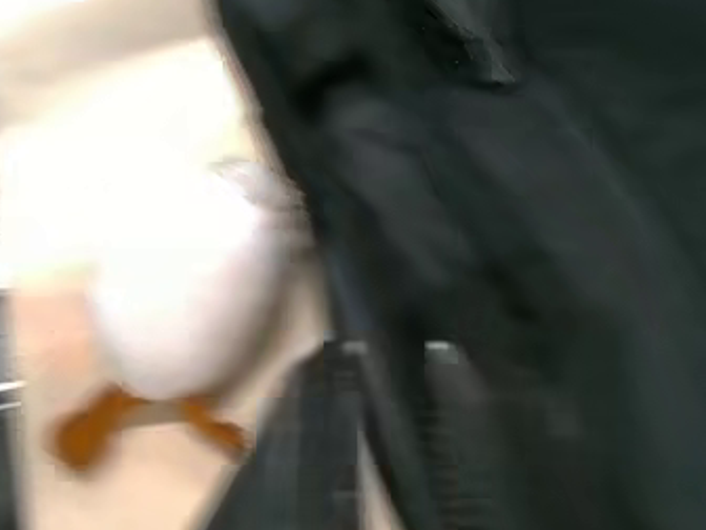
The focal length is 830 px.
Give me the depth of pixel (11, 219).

roughly 30.8 cm

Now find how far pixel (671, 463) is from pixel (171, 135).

roughly 22.4 cm

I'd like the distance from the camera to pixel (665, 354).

roughly 23.0 cm

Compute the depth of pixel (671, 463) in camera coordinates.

roughly 21.2 cm

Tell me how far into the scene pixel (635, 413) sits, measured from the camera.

roughly 21.9 cm

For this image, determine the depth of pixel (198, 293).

roughly 28.3 cm

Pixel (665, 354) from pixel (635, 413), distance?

roughly 2.1 cm

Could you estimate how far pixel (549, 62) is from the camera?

roughly 29.7 cm

